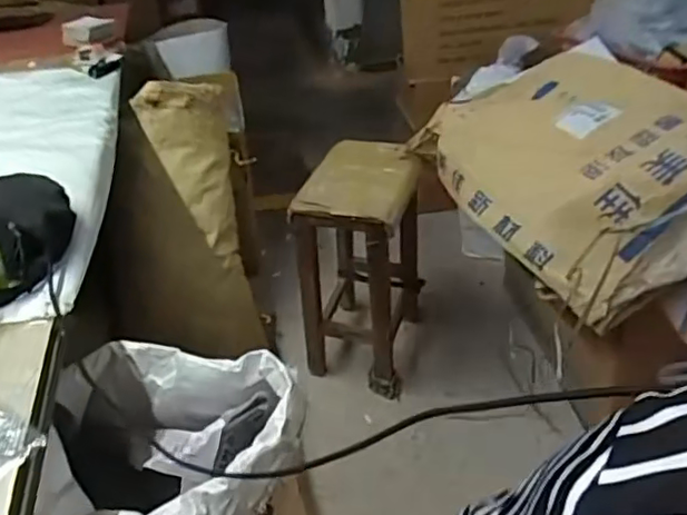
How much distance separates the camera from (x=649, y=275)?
113.2cm

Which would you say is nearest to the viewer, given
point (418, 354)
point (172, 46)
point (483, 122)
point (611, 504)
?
point (611, 504)

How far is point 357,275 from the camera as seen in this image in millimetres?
1951

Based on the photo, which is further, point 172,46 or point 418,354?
point 172,46

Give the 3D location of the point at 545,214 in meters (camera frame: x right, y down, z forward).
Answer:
(0.368, -0.080, 1.256)

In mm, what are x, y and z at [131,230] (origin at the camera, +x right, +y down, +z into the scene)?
(-501, -63, 1507)

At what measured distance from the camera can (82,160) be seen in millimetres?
1092

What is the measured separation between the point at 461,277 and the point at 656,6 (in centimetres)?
100.2

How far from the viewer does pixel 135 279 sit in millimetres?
1479

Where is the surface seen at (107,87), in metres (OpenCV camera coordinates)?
(-0.556, -0.400, 1.489)

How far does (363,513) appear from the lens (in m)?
1.382

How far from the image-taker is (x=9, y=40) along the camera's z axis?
7.226ft

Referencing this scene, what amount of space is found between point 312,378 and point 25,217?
3.544ft

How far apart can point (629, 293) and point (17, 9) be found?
208.4cm

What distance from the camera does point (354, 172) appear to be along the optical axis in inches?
61.23

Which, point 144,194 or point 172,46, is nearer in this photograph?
point 144,194

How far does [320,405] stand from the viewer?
165.3cm

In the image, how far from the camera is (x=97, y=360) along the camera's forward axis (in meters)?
0.814

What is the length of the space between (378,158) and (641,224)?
0.645 metres

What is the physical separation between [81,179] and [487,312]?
1332 millimetres

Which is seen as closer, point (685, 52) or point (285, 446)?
point (285, 446)

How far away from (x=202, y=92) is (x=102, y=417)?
1.023 meters

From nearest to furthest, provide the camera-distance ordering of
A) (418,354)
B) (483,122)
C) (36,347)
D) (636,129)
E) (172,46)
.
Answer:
(36,347) < (636,129) < (483,122) < (418,354) < (172,46)
